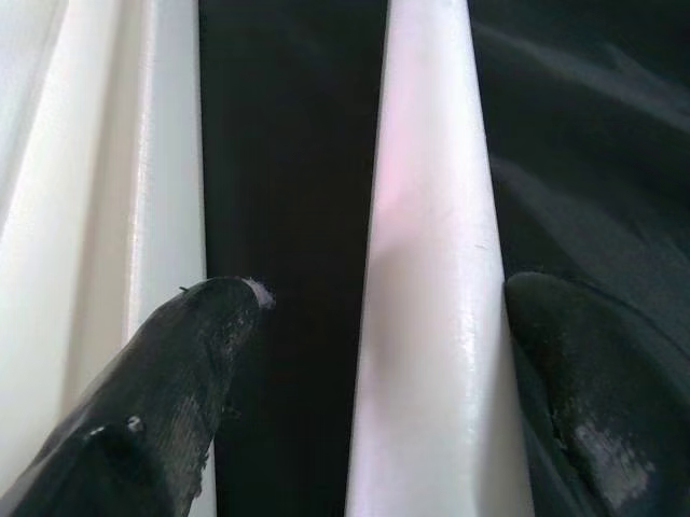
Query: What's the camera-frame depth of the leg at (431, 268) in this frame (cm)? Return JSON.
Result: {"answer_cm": 10.0}
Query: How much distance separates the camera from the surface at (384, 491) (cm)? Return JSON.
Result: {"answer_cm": 8.0}
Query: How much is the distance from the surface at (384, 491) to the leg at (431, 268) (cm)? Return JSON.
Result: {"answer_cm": 4.7}
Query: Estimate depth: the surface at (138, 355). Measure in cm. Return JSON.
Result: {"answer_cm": 6.6}
